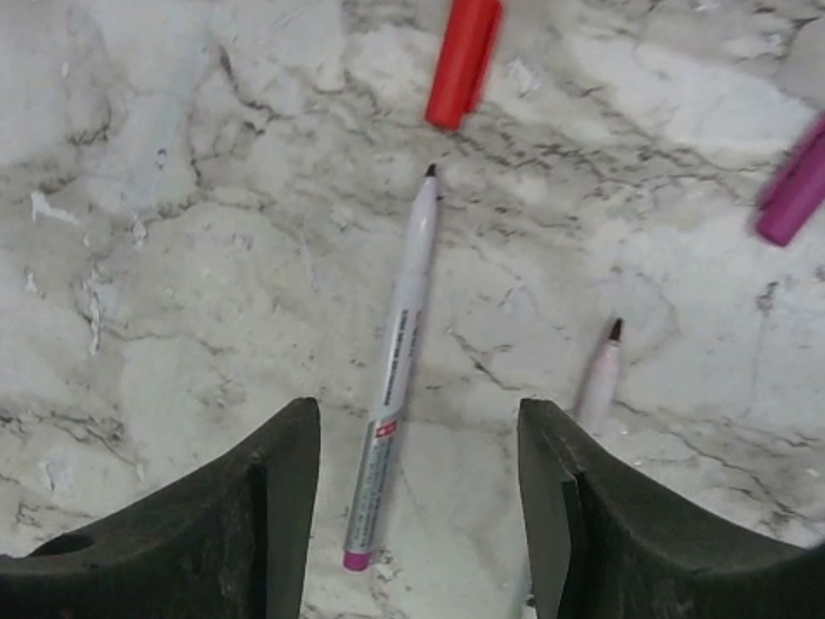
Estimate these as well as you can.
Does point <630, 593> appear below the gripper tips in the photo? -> Yes.
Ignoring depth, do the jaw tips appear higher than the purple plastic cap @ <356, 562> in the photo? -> Yes.
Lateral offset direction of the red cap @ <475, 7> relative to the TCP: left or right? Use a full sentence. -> In this image, the red cap @ <475, 7> sits on the gripper's right.
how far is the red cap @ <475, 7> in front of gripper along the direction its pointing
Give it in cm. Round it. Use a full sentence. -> The along-axis distance from the fingertips to the red cap @ <475, 7> works out to 11 centimeters.
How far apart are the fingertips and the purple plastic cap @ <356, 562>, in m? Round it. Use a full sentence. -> The purple plastic cap @ <356, 562> is located 0.10 meters from the end effector's fingertips.
